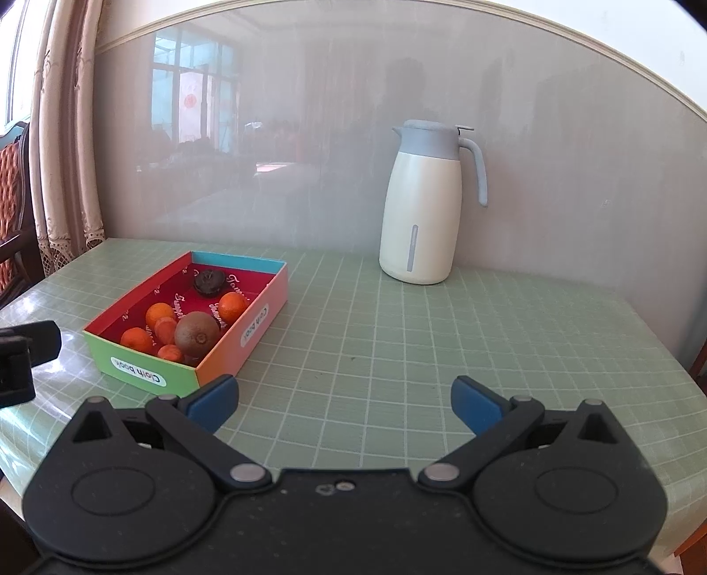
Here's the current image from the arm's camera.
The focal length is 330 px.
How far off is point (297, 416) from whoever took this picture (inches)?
About 11.2 in.
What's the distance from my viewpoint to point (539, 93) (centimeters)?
The camera is 44.7 cm from point (539, 93).
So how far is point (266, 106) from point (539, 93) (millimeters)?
They're about 526 mm apart.
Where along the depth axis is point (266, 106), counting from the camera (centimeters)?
Somewhere near 54.3 cm.
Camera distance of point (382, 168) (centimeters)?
Somewhere near 57.2 cm.
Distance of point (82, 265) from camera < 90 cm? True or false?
True.
